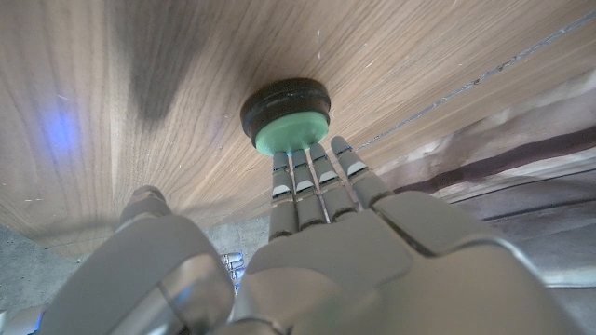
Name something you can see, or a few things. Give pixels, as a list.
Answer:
- green button [291, 118]

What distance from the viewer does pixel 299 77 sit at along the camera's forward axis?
0.131 m
